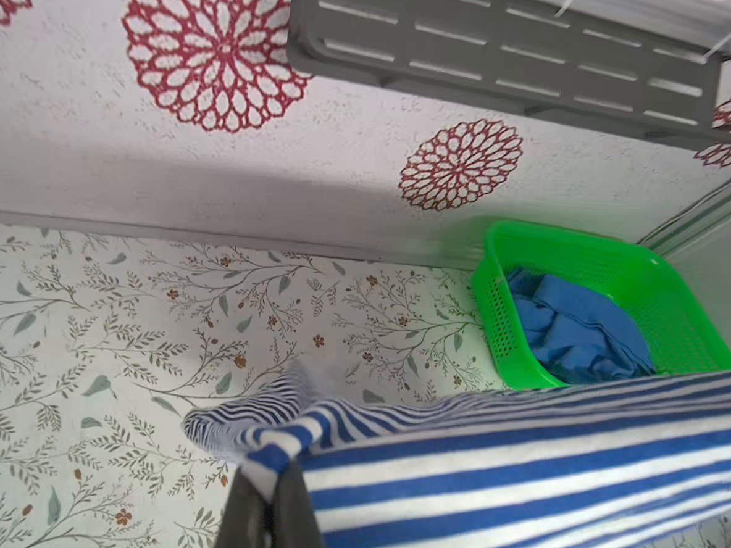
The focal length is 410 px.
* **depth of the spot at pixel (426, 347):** 0.663 m.
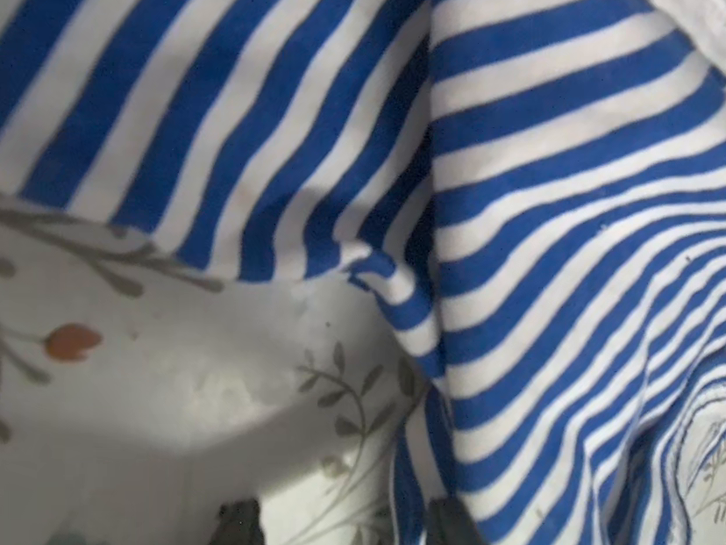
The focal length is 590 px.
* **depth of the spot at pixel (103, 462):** 0.085 m.
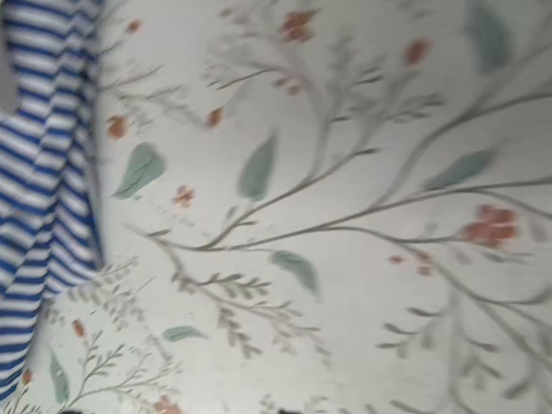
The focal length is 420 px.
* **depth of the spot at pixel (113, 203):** 0.205 m.
